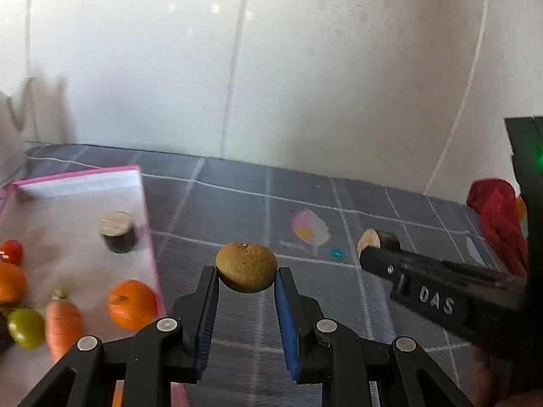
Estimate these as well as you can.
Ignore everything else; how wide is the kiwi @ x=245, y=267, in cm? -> 2.9 cm.
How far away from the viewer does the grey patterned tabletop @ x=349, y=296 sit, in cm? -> 24.5 cm.
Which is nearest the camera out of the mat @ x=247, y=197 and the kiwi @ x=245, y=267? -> The kiwi.
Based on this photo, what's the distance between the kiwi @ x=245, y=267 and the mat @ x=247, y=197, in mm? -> 238 mm.
